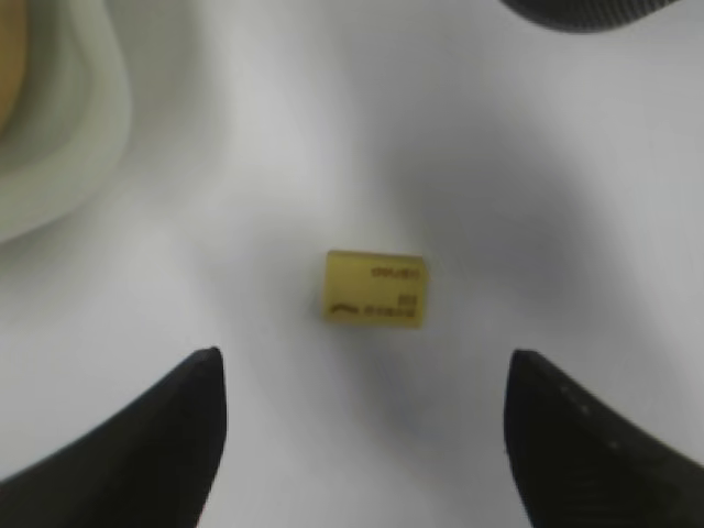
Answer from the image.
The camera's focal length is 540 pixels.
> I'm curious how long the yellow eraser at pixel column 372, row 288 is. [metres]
about 0.032 m
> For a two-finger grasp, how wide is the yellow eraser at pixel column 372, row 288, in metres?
about 0.022 m
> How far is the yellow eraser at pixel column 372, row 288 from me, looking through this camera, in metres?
about 0.170 m
